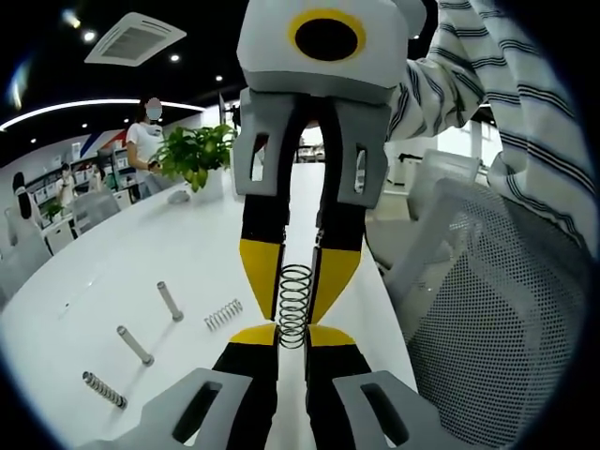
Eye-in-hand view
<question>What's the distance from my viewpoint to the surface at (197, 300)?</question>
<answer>It's roughly 24.5 cm from the lens.</answer>
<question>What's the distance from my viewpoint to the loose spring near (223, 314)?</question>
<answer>It's roughly 21.8 cm from the lens.</answer>
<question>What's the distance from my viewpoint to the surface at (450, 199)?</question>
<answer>It's roughly 18.4 cm from the lens.</answer>
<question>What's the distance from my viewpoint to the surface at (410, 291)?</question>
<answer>It's roughly 22.8 cm from the lens.</answer>
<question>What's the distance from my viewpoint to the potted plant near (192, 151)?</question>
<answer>It's roughly 60.5 cm from the lens.</answer>
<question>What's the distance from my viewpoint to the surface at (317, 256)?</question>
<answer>It's roughly 9.4 cm from the lens.</answer>
